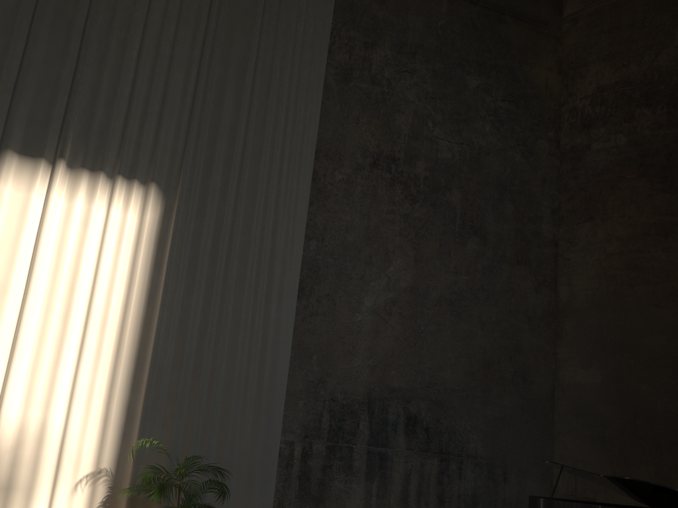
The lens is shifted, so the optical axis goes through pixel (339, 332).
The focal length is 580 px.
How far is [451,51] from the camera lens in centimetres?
893

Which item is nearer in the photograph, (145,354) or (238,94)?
(145,354)

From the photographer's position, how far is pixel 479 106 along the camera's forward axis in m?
8.90

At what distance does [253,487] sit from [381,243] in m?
3.63

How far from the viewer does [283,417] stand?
714 centimetres

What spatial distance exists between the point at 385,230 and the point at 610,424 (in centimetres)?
401

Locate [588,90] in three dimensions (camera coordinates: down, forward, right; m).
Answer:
(-3.80, 9.13, 3.91)

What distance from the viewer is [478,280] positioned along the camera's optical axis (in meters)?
8.33

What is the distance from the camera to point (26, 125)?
22.0ft

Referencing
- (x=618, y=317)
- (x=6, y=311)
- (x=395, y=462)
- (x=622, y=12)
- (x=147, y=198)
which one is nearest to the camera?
(x=6, y=311)

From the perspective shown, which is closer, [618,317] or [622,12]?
[618,317]

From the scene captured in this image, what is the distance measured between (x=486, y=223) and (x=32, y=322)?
614 centimetres

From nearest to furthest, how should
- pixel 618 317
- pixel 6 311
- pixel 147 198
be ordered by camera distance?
pixel 6 311
pixel 147 198
pixel 618 317

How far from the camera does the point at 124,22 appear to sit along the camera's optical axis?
726 centimetres

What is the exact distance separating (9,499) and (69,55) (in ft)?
16.9

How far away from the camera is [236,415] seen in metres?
6.83

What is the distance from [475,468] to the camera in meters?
7.79

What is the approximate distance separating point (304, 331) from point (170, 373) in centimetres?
173

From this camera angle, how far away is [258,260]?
7243 mm

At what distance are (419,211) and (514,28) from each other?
3.80 meters

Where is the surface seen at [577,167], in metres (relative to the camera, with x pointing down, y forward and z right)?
(-2.55, 8.94, 3.67)

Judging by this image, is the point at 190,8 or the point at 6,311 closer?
the point at 6,311

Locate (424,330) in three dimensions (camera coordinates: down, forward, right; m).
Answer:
(-0.03, 7.93, 1.16)
